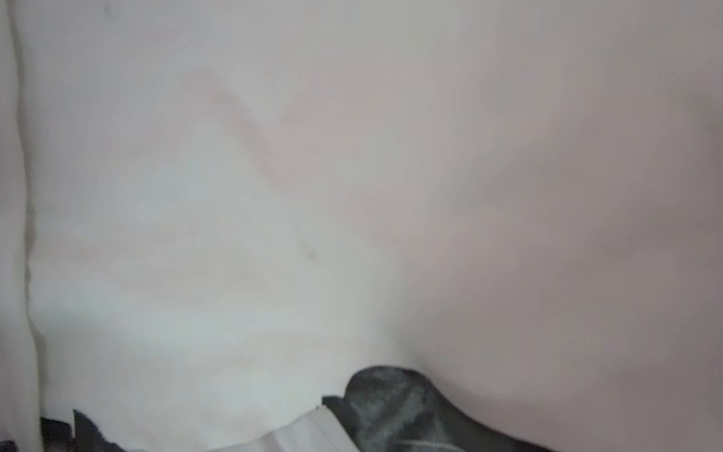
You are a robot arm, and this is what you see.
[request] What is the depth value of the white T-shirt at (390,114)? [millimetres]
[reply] 110 mm
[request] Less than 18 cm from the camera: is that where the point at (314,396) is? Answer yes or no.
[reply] Yes
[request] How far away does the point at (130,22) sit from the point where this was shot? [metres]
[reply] 0.139 m
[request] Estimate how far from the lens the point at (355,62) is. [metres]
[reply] 0.112 m
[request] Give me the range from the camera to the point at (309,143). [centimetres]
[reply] 12.1 cm
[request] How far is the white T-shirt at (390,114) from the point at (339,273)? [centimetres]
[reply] 4.1 cm
